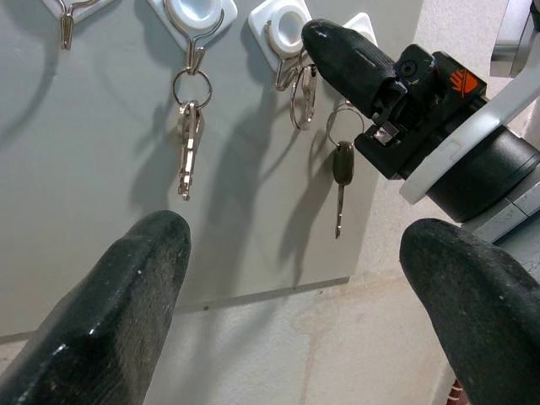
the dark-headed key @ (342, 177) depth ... 262 mm
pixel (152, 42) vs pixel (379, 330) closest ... pixel (152, 42)
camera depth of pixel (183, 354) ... 272 mm
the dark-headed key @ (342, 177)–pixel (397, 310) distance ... 243 mm
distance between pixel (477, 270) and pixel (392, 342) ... 420 mm
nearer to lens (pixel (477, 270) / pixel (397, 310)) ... pixel (477, 270)
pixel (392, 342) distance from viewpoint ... 441 mm
